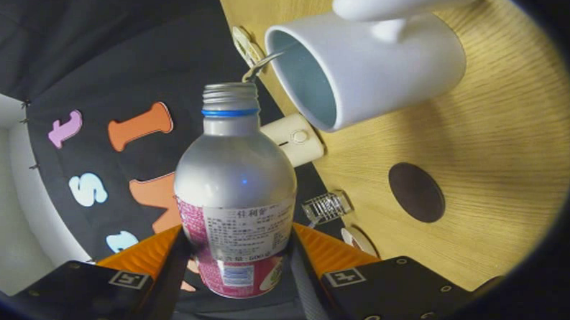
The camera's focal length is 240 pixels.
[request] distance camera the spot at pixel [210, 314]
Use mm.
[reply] 803 millimeters
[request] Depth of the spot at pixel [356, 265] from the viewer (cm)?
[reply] 9.7 centimeters
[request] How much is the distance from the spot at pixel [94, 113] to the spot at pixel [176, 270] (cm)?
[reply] 85.5 centimeters
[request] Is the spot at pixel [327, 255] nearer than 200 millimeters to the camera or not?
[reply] yes
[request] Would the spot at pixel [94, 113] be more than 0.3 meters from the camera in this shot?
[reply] yes
